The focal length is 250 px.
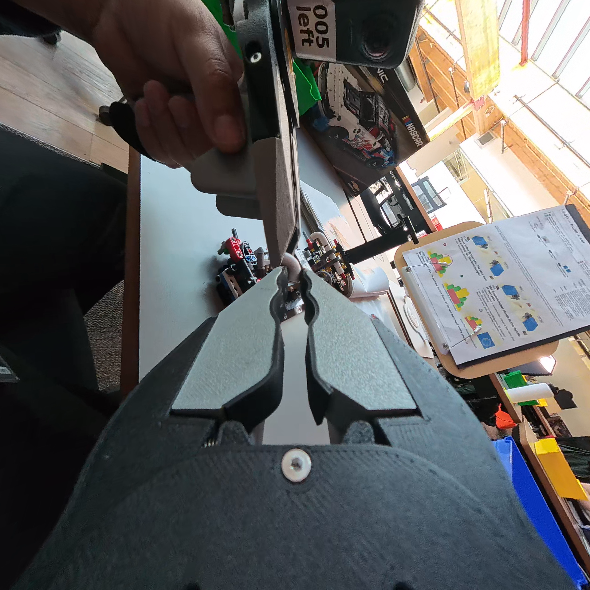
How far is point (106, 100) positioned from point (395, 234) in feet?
5.098

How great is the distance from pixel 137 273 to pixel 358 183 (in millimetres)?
825

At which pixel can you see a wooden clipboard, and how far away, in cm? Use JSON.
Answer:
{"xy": [492, 289], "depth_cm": 56.2}

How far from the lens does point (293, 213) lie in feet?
0.464

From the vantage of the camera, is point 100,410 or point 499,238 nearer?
point 100,410

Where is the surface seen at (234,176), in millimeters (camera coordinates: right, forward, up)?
(-34, 140, 67)

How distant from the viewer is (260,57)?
11.8 centimetres

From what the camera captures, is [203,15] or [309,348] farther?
[203,15]

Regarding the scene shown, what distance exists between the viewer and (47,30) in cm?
18.9

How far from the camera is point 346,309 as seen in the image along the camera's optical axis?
10.1cm

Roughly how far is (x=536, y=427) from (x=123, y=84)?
185.80 inches

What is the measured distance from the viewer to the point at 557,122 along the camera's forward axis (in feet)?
16.301

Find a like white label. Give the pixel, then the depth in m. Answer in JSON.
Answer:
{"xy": [314, 27], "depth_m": 0.160}

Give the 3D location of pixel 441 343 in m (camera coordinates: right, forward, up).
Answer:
(0.317, 0.536, -0.104)

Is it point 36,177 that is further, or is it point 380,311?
point 380,311

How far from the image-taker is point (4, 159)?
0.852 feet

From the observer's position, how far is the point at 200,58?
0.430 ft

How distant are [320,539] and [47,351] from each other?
41.4 cm

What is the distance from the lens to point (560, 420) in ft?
12.503
